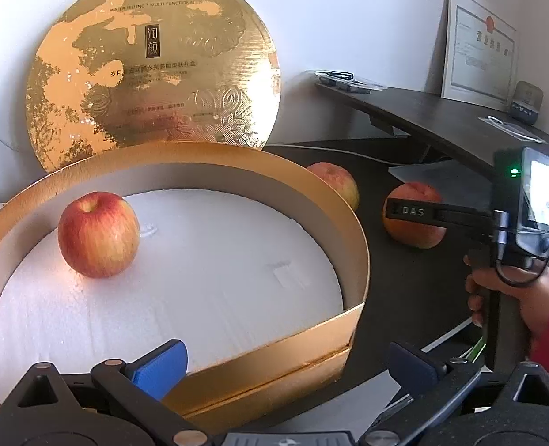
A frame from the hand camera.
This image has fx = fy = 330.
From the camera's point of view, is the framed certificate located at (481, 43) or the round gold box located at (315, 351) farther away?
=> framed certificate
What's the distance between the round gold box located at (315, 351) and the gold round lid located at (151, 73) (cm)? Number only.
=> 39.2
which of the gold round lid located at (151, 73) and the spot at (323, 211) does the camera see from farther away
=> gold round lid located at (151, 73)
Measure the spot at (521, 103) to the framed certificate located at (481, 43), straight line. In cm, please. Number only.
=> 25.0
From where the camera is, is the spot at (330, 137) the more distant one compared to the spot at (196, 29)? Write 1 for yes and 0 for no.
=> 1
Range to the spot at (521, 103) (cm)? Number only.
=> 74.8
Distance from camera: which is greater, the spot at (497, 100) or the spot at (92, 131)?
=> spot at (497, 100)
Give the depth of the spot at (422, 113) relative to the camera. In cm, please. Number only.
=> 50.4
